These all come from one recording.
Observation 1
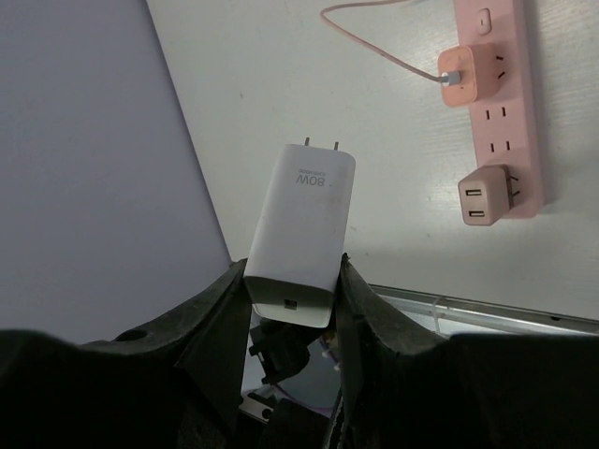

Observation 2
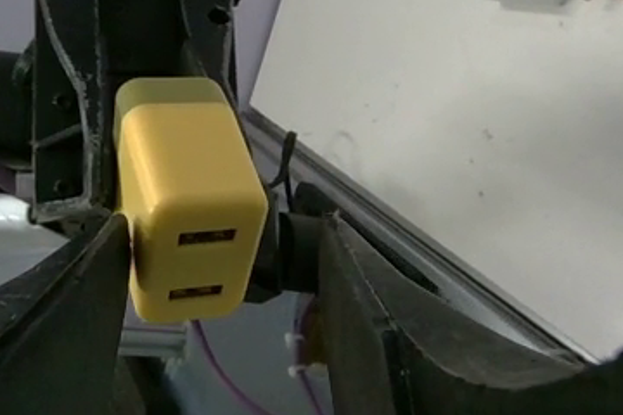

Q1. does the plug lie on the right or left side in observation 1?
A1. right

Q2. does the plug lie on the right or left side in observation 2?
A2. left

